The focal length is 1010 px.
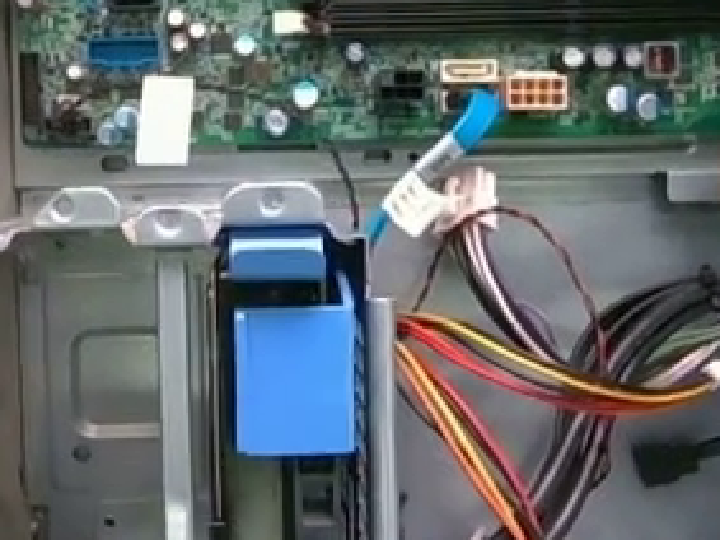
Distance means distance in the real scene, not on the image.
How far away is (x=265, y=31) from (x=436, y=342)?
111mm

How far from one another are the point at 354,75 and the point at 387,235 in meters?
0.053

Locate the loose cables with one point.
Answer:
[571,380]

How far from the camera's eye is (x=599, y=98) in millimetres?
323

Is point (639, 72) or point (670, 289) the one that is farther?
point (639, 72)

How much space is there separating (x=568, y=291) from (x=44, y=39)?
0.617ft

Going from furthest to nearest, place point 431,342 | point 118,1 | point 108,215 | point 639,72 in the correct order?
point 639,72
point 118,1
point 431,342
point 108,215

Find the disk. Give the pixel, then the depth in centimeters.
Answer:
(291, 380), 17.8 centimeters

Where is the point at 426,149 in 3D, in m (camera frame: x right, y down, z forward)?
(0.021, -0.039, 0.329)

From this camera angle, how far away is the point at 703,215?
0.343 m

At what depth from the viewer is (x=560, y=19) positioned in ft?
1.031

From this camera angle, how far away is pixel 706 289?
0.292m

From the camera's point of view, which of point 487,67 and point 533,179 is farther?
point 533,179

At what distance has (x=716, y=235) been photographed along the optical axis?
34.4 centimetres

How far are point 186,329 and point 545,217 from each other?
183 millimetres

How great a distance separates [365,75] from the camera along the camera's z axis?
31.4 centimetres

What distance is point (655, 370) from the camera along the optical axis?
326mm

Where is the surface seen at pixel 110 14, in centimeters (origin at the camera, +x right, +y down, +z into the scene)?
(-7.8, -8.0, 30.5)

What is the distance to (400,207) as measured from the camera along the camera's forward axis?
27.0 centimetres
